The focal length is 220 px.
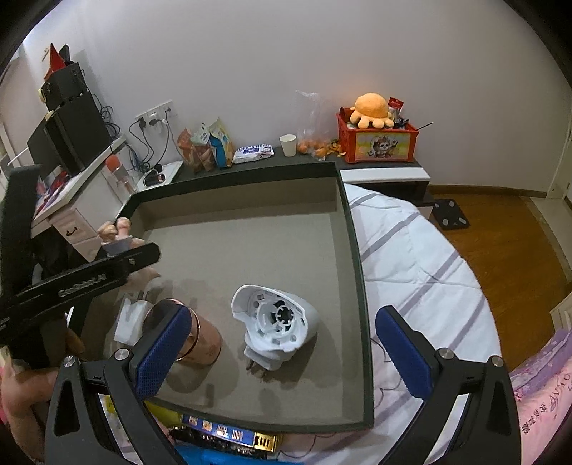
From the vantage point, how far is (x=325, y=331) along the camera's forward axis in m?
0.170

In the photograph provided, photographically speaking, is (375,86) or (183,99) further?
(183,99)

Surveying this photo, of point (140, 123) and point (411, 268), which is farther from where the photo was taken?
point (140, 123)

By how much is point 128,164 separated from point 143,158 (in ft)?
0.316

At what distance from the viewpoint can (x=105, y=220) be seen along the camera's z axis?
815mm

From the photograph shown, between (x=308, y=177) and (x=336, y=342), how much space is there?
6.71 inches

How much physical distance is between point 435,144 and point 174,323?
1.415m

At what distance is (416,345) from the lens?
0.069 m

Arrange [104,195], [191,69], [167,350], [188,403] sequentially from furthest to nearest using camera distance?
[104,195]
[191,69]
[188,403]
[167,350]

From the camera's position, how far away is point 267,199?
0.261m

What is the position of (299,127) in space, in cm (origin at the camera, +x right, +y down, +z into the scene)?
(8.1, -54.7, 92.5)

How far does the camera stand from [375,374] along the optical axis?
0.140 metres

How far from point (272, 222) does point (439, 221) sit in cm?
125.9

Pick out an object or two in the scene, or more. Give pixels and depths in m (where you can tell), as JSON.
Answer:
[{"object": "rose-gold tin", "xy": [193, 336]}, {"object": "white hair-dryer-looking gadget", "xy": [275, 322], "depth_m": 0.149}]

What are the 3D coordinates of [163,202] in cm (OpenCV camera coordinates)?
(-16.4, -5.9, 27.0)

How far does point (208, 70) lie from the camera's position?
0.719 metres

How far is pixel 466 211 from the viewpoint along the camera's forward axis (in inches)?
42.83

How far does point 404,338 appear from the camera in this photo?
0.075 m
